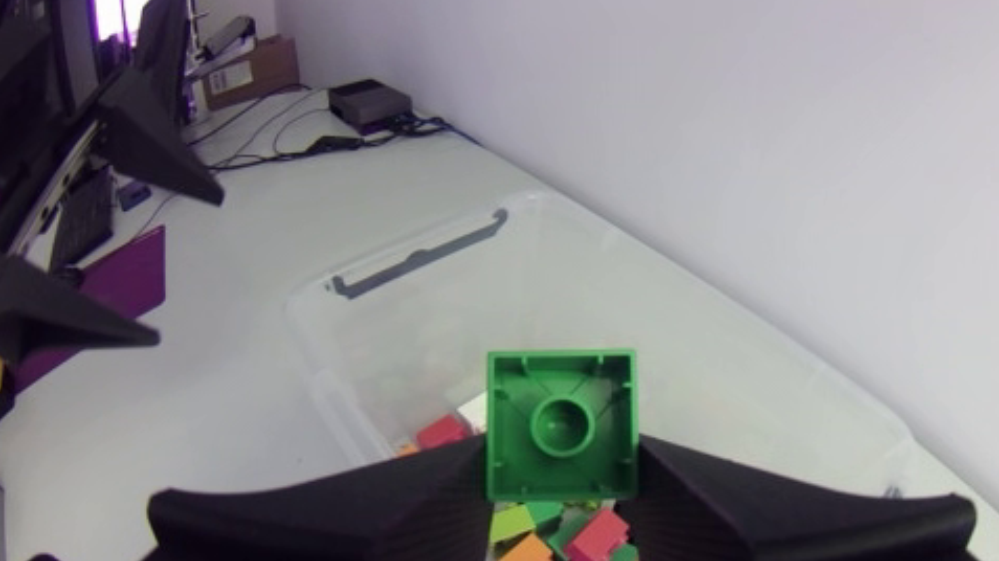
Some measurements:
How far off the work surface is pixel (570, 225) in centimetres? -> 16.9cm.
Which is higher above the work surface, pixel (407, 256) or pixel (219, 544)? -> Pixel (219, 544).
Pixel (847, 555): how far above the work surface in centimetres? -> 28.8cm.
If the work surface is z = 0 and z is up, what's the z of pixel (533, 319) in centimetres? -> 8.4cm.
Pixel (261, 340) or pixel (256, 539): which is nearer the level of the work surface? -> Pixel (261, 340).
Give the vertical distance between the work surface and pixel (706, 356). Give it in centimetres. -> 14.4cm.
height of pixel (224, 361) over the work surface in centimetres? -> 0.0cm.
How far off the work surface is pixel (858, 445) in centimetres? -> 15.8cm.
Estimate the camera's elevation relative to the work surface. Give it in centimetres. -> 32.7cm.
